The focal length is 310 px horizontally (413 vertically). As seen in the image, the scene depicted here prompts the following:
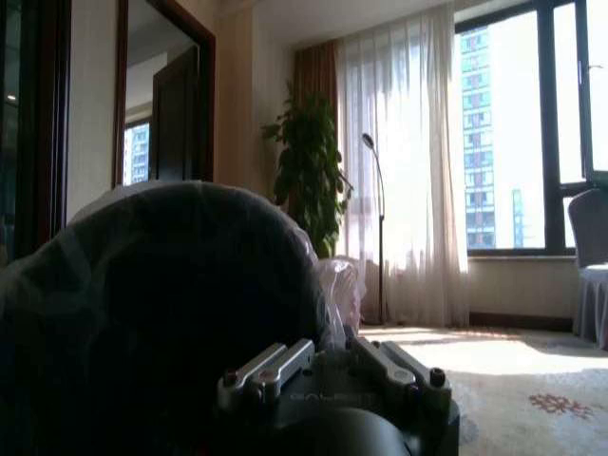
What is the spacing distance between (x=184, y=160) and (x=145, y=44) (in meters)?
0.828

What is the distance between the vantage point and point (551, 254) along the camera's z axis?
2.659 meters

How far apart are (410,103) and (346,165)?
2.625ft

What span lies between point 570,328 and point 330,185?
7.088ft

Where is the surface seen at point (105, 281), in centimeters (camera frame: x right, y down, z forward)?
(-13.0, 2.3, 20.2)

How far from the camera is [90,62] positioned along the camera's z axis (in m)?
1.829

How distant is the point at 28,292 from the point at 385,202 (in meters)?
3.135

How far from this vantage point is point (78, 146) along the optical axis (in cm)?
174.3

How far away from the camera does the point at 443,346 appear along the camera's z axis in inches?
86.30

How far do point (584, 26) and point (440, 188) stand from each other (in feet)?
4.810

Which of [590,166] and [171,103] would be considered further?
[171,103]

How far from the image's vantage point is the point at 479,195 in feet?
9.765

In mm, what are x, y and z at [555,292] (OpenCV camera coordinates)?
(2101, 365, 2578)

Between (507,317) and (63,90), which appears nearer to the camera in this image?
(63,90)

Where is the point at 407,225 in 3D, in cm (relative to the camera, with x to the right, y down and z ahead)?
(99.7, -6.4, 303.9)

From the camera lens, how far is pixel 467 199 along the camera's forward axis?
118.36 inches

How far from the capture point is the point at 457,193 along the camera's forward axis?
9.479ft

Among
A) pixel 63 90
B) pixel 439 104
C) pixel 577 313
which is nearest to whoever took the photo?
pixel 63 90

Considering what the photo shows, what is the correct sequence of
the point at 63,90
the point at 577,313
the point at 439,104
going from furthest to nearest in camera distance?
the point at 439,104 → the point at 577,313 → the point at 63,90

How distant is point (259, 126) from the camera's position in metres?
2.882

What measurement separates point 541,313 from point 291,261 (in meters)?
3.155

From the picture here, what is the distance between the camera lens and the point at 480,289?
9.248ft
